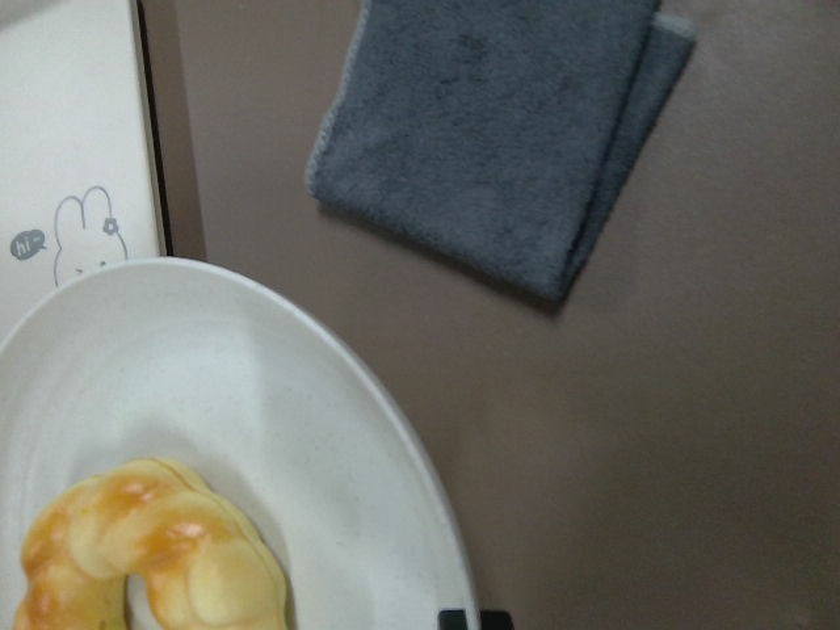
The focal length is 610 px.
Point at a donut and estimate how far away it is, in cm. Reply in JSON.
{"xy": [147, 519], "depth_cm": 17.9}
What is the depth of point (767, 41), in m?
0.22
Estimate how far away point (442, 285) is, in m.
0.27
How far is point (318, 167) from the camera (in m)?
0.28
